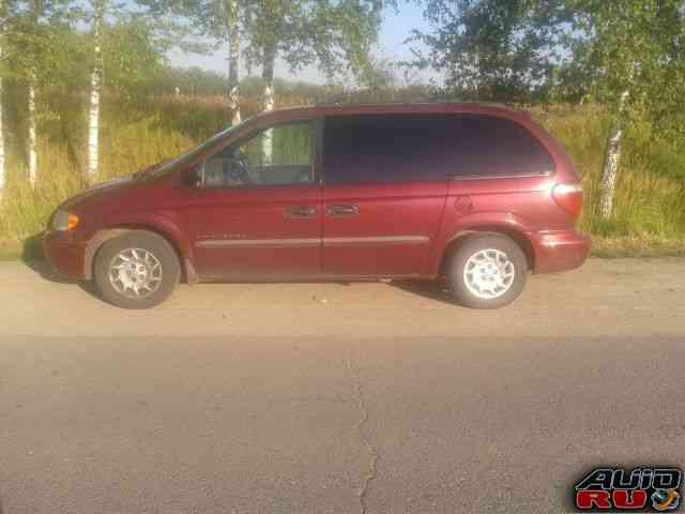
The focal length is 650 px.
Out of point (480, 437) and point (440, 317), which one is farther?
point (440, 317)

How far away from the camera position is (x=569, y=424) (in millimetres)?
3895

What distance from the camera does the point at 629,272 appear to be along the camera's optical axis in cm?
748

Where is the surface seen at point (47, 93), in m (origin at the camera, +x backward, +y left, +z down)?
(-12.42, 5.65, -3.13)

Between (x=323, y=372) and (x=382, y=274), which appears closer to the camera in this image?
(x=323, y=372)

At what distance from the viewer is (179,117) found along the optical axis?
48.7ft

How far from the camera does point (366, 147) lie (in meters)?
6.12

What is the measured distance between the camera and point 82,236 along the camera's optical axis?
613 cm

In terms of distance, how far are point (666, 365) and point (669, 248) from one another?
4.45m

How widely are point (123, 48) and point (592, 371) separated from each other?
7970 millimetres

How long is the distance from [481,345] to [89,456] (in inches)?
120

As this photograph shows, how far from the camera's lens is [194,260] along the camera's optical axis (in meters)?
6.13

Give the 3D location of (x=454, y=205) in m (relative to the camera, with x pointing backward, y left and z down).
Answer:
(-6.02, -1.04, -0.48)

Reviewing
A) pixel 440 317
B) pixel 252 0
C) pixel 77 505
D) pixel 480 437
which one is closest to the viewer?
pixel 77 505

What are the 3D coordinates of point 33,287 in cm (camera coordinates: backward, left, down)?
(-680, 324, 32)

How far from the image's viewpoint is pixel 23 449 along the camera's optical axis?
360 centimetres

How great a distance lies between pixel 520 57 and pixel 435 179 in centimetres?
497

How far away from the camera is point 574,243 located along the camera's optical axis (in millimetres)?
6188

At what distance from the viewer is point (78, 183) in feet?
35.8

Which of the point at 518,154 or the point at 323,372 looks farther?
the point at 518,154

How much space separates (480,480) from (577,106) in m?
9.02

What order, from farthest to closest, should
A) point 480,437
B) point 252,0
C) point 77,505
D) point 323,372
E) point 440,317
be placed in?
point 252,0 > point 440,317 > point 323,372 > point 480,437 > point 77,505

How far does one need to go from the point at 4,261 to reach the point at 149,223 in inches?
118
